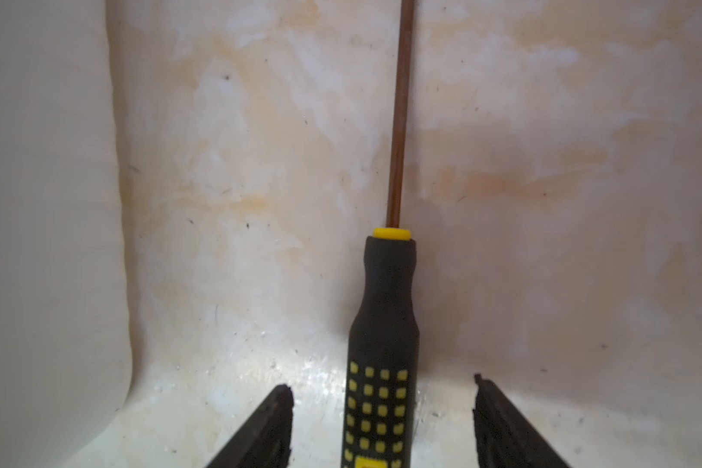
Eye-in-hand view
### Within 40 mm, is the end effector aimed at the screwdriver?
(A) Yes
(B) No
A

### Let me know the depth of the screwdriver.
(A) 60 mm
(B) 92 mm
B

